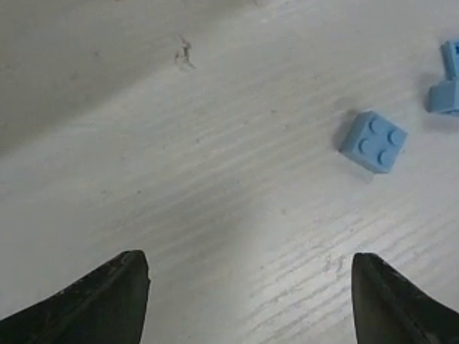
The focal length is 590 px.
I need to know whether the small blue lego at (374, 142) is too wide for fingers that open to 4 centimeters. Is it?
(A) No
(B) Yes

A

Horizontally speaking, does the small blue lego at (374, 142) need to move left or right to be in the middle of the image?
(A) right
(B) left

B

